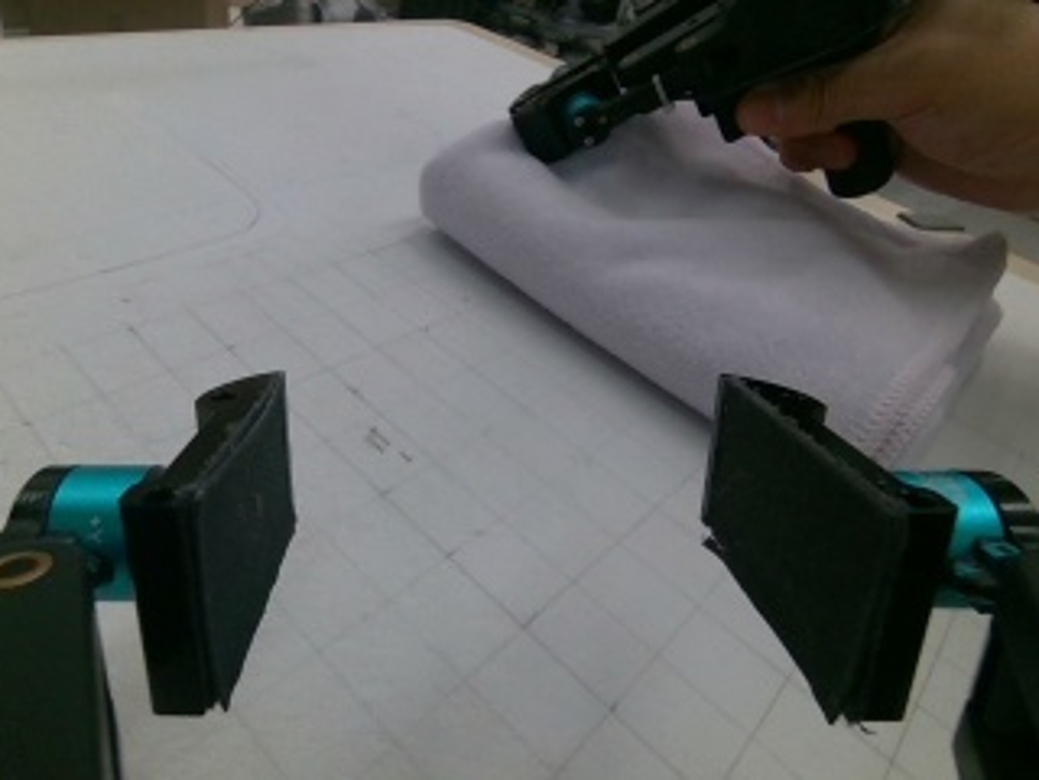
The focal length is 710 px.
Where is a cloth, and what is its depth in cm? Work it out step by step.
Location: (696, 258)
Endpoints: (441, 153), (968, 373)
Apparent size = √((968 − 441)² + (373 − 153)²) = 571 px
Actual size ≈ 19.4 cm
Distance = focal length × actual size / apparent size = 710 × 19.4 / 571 = 24.1 cm
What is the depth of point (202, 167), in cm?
30.5
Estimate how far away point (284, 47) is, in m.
0.457
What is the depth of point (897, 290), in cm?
23.4
